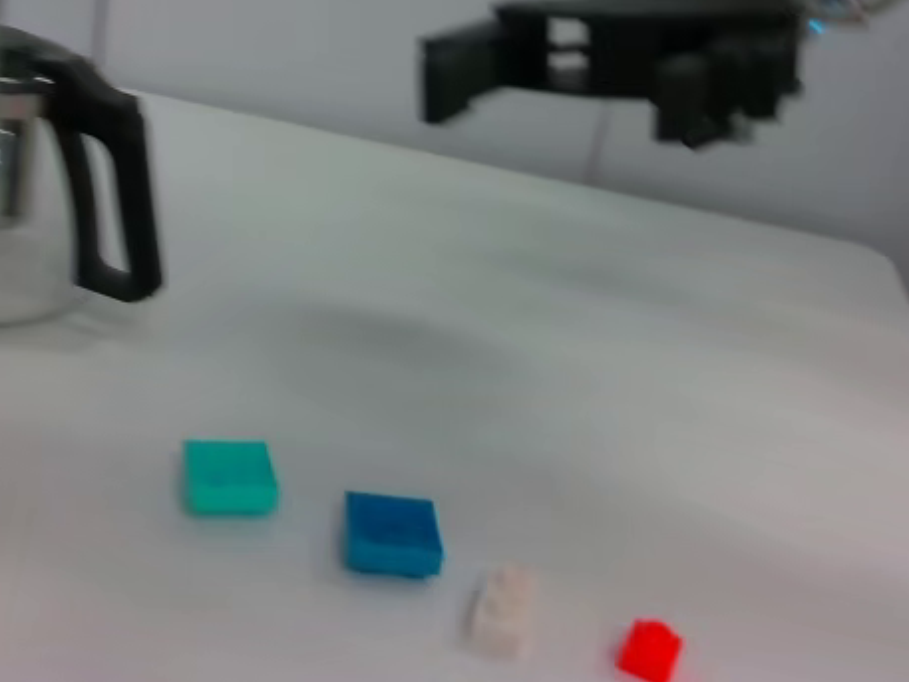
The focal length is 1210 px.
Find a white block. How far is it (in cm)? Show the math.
Position in the image: (506, 601)
Edge pixels: (473, 608), (531, 613)
Size in the image = √((531 − 473)² + (613 − 608)²) = 58 px
Physical size ≈ 1.8 cm
Distance = focal length × physical size ÷ size in the image = 1210 × 1.8 ÷ 58 = 37.6 cm
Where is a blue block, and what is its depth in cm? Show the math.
Position in the image: (390, 531)
Edge pixels: (345, 530), (440, 541)
Size in the image = √((440 − 345)² + (541 − 530)²) = 96 px
Physical size ≈ 3.2 cm
Distance = focal length × physical size ÷ size in the image = 1210 × 3.2 ÷ 96 = 40.3 cm
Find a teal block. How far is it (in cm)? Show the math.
Position in the image: (231, 482)
Edge pixels: (185, 479), (275, 479)
Size in the image = 275 − 185 = 90 px
Physical size ≈ 3.2 cm
Distance = focal length × physical size ÷ size in the image = 1210 × 3.2 ÷ 90 = 43.0 cm
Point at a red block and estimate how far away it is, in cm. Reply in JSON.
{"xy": [647, 657], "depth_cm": 37.5}
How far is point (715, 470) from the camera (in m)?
0.506
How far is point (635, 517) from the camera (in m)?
0.463
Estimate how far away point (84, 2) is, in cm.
93.0
